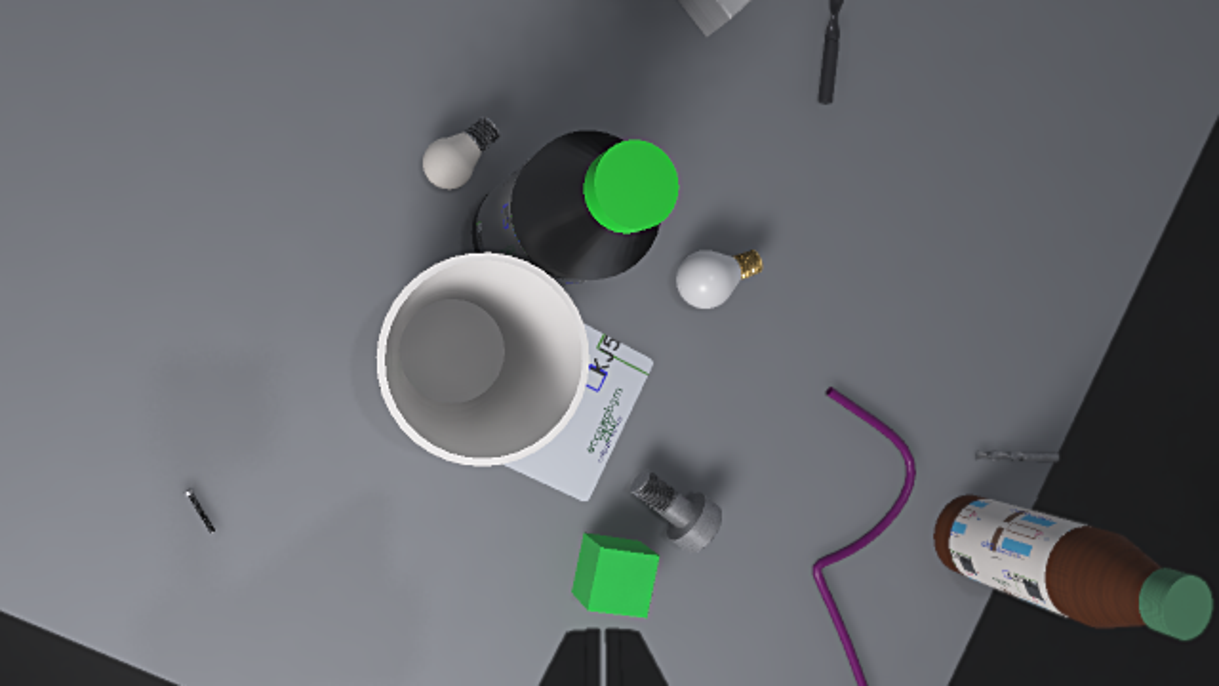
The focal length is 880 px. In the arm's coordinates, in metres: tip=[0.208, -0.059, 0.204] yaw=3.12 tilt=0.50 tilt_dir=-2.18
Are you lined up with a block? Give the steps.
Block: pixel (616, 576)
Going straight down, the gripper lands at: (445, 455)
Error right in the image ≈ 0.095 m
Error up in the image ≈ -0.078 m
Image right, in the arm's axes = (cos(yaw), sin(yaw)) = (cos(3.12), sin(3.12)) = (-1.000, 0.022)
Image up, in the arm's axes = (-sin(yaw), cos(yaw)) = (-0.022, -1.000)
Move = error right × image right + error up × image up = 0.095 × (-1.000, 0.022) + (-0.078) × (-0.022, -1.000) = (-0.093, 0.080) m
Goal = tip + move = (0.208, -0.059) + (-0.093, 0.080) = (0.115, 0.021) m
Distance to move = √((-0.093)² + 0.080²) = 0.123 m
Lined up (within 0.02 m)? 0.123 ≥ 0.02, so no
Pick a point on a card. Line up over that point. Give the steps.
Card: pixel (593, 420)
Going straight down, the gripper lands at: (445, 455)
Error right in the image ≈ 0.092 m
Error up in the image ≈ -0.001 m
Image right, in the arm's axes = (cos(yaw), sin(yaw)) = (cos(3.12), sin(3.12)) = (-1.000, 0.022)
Image up, in the arm's axes = (-sin(yaw), cos(yaw)) = (-0.022, -1.000)
Move = error right × image right + error up × image up = 0.092 × (-1.000, 0.022) + (-0.001) × (-0.022, -1.000) = (-0.092, 0.003) m
Goal = tip + move = (0.208, -0.059) + (-0.092, 0.003) = (0.116, -0.056) m
Distance to move = √((-0.092)² + 0.003²) = 0.092 m
Already lined up (within 0.02 m)? 0.092 ≥ 0.02, so no
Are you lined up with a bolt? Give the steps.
Bolt: pixel (200, 511)
Going straight down, the gripper lands at: (445, 455)
Error right in the image ≈ -0.102 m
Error up in the image ≈ -0.037 m
Image right, in the arm's axes = (cos(yaw), sin(yaw)) = (cos(3.12), sin(3.12)) = (-1.000, 0.022)
Image up, in the arm's axes = (-sin(yaw), cos(yaw)) = (-0.022, -1.000)
Move = error right × image right + error up × image up = -0.102 × (-1.000, 0.022) + (-0.037) × (-0.022, -1.000) = (0.103, 0.035) m
Goal = tip + move = (0.208, -0.059) + (0.103, 0.035) = (0.311, -0.024) m
Distance to move = √(0.103² + 0.035²) = 0.109 m
Lined up (within 0.02 m)? 0.109 ≥ 0.02, so no
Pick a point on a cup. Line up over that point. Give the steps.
Cup: pixel (482, 359)
Going straight down, the gripper lands at: (445, 455)
Error right in the image ≈ 0.032 m
Error up in the image ≈ 0.033 m
Image right, in the arm's axes = (cos(yaw), sin(yaw)) = (cos(3.12), sin(3.12)) = (-1.000, 0.022)
Image up, in the arm's axes = (-sin(yaw), cos(yaw)) = (-0.022, -1.000)
Move = error right × image right + error up × image up = 0.032 × (-1.000, 0.022) + 0.033 × (-0.022, -1.000) = (-0.033, -0.032) m
Goal = tip + move = (0.208, -0.059) + (-0.033, -0.032) = (0.175, -0.091) m
Distance to move = √((-0.033)² + (-0.032)²) = 0.046 m
Already lined up (within 0.02 m)? 0.046 ≥ 0.02, so no
